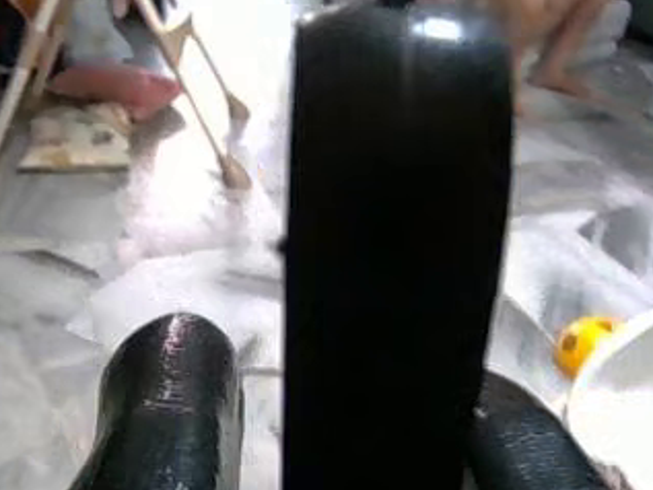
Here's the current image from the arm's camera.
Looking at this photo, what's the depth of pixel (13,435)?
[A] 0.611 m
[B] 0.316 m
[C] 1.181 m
[C]
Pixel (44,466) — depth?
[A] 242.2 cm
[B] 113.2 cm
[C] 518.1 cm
[B]
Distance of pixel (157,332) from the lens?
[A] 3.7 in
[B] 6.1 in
[A]
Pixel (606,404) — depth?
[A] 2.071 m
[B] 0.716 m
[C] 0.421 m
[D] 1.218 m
[D]
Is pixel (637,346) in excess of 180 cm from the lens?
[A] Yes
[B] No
[B]
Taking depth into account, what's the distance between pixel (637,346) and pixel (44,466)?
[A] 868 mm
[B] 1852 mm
[A]
